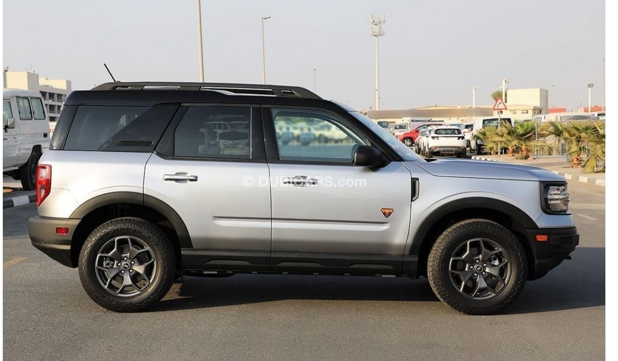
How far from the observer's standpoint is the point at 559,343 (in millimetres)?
5261

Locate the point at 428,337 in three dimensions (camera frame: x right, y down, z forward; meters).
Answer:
(0.87, 1.15, 5.38)

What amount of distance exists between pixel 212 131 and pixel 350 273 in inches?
64.4

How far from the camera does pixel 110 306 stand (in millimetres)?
6044

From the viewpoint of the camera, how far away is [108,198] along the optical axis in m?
6.00

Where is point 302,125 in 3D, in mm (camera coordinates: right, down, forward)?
(-56, -461, 6203)

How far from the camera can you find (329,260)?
594 cm

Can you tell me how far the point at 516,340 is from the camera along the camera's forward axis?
5.33m

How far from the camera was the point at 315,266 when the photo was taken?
5.98 m

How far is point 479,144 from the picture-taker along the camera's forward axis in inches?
1424

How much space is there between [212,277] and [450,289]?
268cm

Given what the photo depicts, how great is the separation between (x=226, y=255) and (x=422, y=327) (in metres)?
1.67

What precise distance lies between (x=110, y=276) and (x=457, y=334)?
282 centimetres

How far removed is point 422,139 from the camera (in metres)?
34.8

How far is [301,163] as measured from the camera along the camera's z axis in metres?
5.97

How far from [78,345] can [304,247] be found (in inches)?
73.6

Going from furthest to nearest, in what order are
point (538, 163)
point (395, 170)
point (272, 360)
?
point (538, 163), point (395, 170), point (272, 360)

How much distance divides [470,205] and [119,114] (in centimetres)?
300

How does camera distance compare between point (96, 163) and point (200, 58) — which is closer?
point (96, 163)

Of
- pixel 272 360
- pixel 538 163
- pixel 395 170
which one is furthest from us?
pixel 538 163

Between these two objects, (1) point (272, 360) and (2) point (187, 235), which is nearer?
(1) point (272, 360)

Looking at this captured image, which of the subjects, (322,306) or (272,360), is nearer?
(272,360)

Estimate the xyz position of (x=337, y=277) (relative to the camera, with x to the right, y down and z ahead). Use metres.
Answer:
(0.29, 1.00, 7.57)
